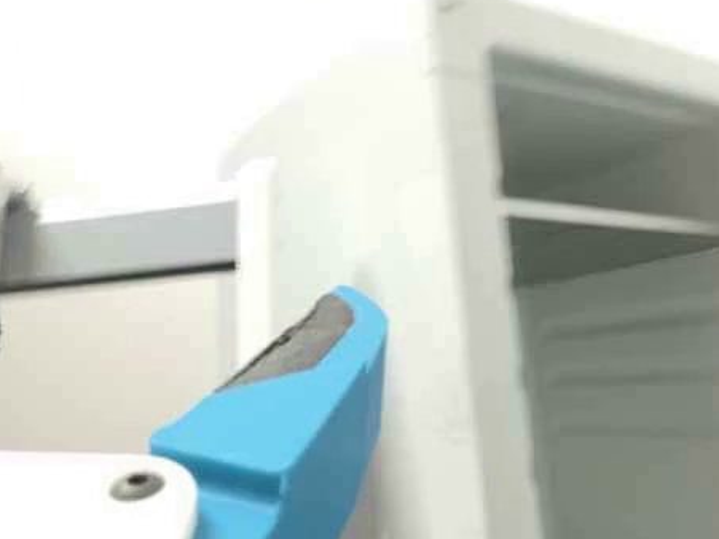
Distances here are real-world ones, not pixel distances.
### Next, the distance between point (x=641, y=39) and point (x=483, y=448). Answer in a sentence.
The straight-line distance between point (x=641, y=39) and point (x=483, y=448) is 0.282 m.

### Next, the distance between point (x=418, y=493) and point (x=601, y=201). Answer in a sentence.
The straight-line distance between point (x=418, y=493) and point (x=601, y=201) is 0.339 m.

### Next, the distance between point (x=509, y=322) and point (x=55, y=51). Answer in a sentence.
The straight-line distance between point (x=509, y=322) and point (x=55, y=51) is 1.129 m.

